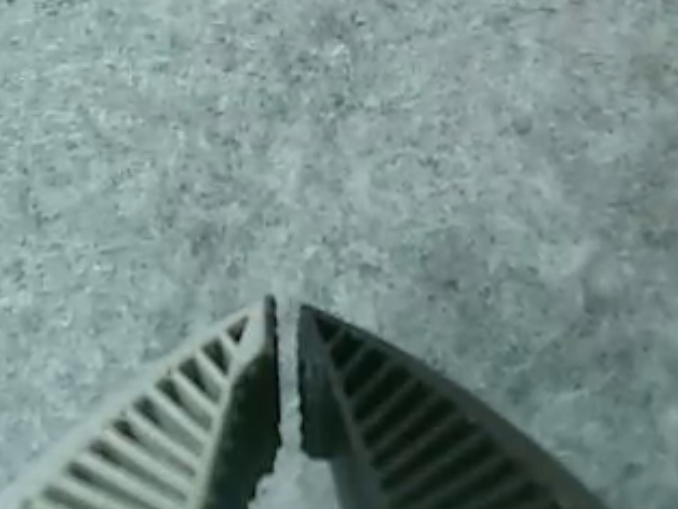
From where the picture was taken, pixel (521, 182) is about 0.172 meters away.
The z-distance from the camera to pixel (469, 328) is 0.167 meters.
Pixel (314, 285) lies at roughly 0.172 meters from the camera.
Measured from the camera, pixel (659, 234) is 0.167 meters away.
Along the camera's viewing axis, pixel (581, 203) is 0.170 meters out.
Pixel (359, 294) appears at a camera distance of 0.171 meters.
Pixel (55, 268) has a depth from the camera of 0.179 meters.
The real-world distance between pixel (359, 294) and pixel (55, 268) is approximately 0.056 meters.
